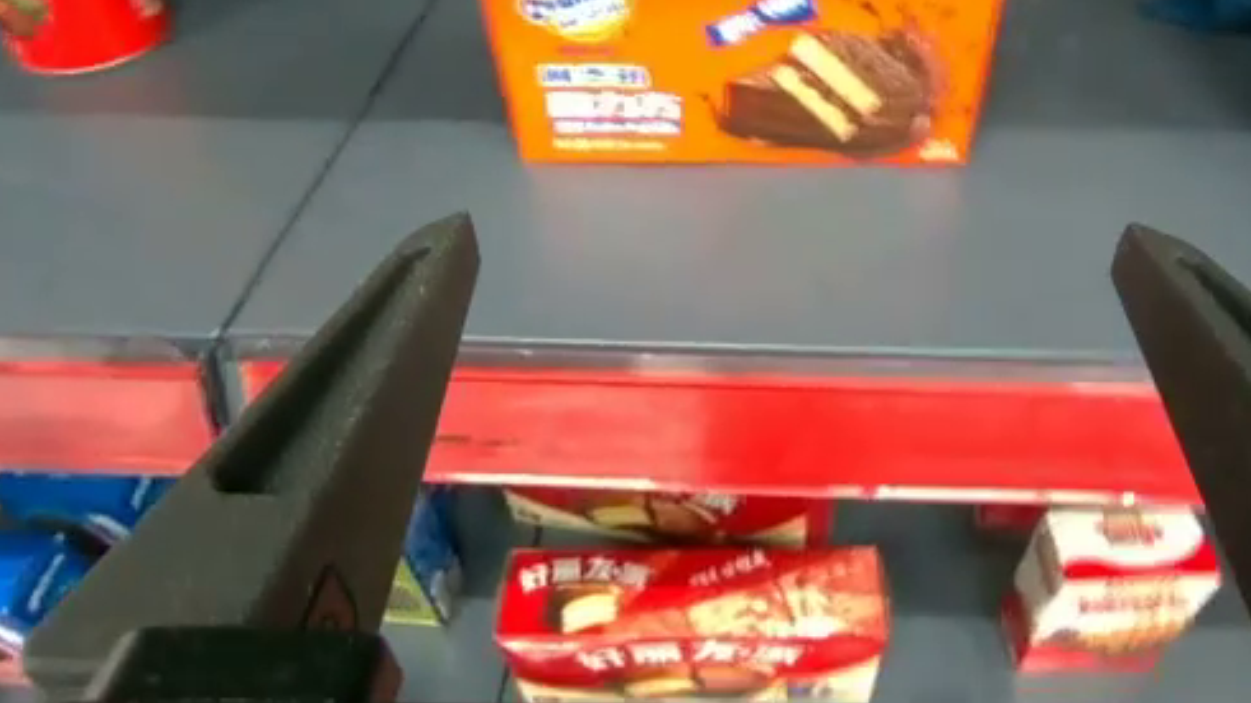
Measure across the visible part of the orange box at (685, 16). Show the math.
Physical span ≈ 17.9 cm
Opposite edges: (487, 16), (1000, 16)
Span in the image = 1000 − 487 = 513 px
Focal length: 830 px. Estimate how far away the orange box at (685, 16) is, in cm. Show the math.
Distance = focal length × physical span / span in the image = 830 × 17.9 / 513 = 29.0 cm
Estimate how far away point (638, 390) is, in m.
0.27
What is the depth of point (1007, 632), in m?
0.59
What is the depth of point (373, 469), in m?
0.09
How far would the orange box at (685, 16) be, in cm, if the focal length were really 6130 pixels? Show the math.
Distance = focal length × physical span / span in the image = 6130 × 17.9 / 513 = 213.9 cm
